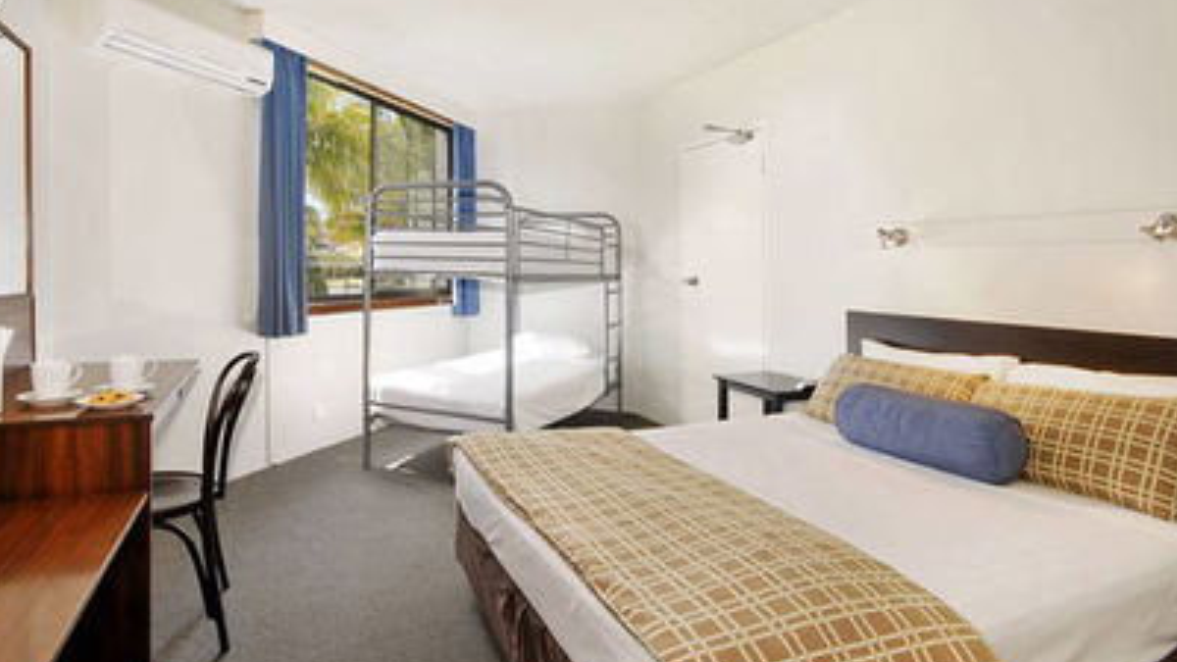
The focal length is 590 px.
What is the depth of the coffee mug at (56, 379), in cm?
176.0
